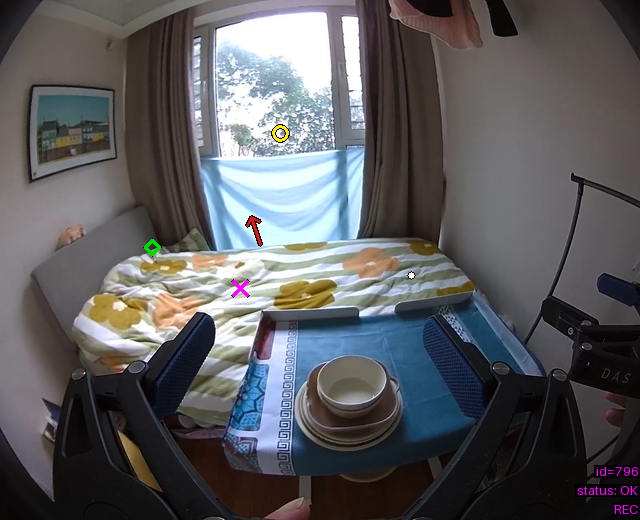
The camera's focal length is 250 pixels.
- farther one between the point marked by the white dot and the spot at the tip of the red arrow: spot at the tip of the red arrow
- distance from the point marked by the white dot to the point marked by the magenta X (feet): 3.2
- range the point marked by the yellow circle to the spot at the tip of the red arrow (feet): 2.3
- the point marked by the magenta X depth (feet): 4.3
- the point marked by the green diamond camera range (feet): 5.5
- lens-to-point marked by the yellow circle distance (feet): 6.0
